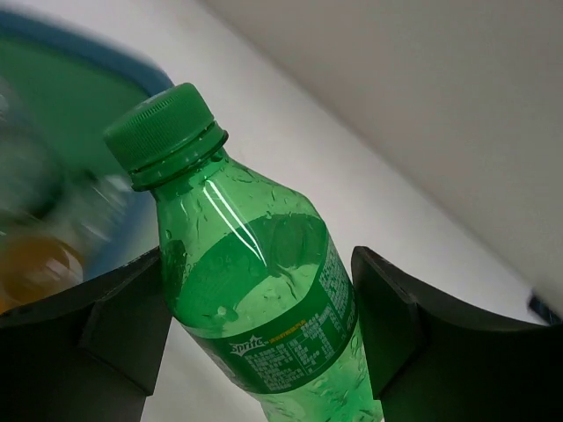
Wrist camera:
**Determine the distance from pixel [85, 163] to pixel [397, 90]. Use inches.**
The distance is about 16 in.

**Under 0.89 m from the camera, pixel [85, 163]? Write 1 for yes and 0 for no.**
1

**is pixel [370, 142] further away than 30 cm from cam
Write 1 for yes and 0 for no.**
1

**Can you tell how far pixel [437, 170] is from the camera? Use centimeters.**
53 cm, roughly.

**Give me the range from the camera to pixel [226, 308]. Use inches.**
4 in.

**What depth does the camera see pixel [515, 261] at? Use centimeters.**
55 cm, roughly.

